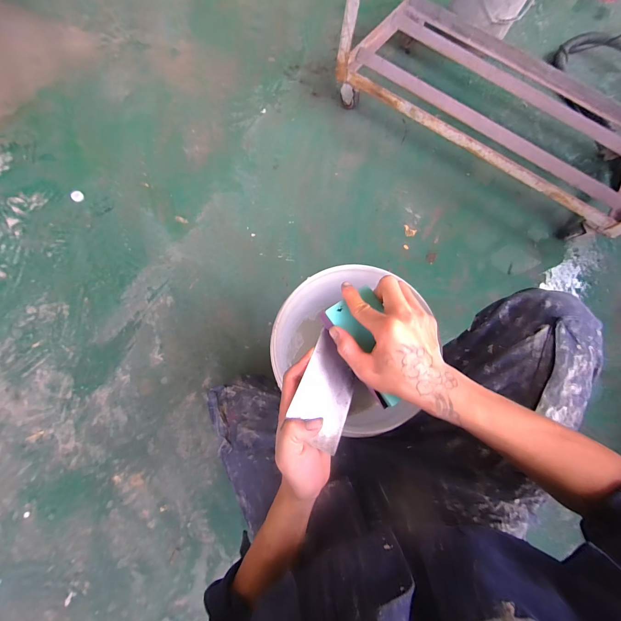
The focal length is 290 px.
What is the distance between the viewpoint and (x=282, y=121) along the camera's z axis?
102.5 centimetres

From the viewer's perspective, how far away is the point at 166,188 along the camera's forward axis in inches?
36.34

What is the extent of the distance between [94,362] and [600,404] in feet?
4.58

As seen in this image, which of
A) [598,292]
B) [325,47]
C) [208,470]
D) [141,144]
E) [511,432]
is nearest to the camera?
[511,432]

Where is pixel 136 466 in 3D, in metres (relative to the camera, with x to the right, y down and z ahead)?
(-0.429, 0.385, 0.708)

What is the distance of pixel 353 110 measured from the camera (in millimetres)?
1070

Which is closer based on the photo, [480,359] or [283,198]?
[480,359]

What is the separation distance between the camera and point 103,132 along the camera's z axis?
3.171 feet

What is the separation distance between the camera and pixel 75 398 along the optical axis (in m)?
0.75

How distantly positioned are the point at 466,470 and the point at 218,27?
1575 mm

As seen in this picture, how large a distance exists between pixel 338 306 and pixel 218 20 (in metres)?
1.40

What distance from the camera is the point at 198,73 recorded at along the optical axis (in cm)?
103.0

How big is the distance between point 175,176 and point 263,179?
0.29 metres

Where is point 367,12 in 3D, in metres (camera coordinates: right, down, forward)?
(0.243, -1.268, 1.219)

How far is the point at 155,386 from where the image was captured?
761 millimetres

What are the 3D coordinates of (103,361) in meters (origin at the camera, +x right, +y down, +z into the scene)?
(-0.557, 0.137, 0.772)

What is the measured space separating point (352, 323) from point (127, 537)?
0.78 metres

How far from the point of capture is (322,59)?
43.01 inches

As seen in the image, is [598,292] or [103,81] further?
[103,81]

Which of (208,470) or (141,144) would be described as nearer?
(208,470)

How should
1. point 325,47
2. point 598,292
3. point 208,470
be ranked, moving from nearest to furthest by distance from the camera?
point 208,470, point 598,292, point 325,47

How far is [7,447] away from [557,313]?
1157 mm

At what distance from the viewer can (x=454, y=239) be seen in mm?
929
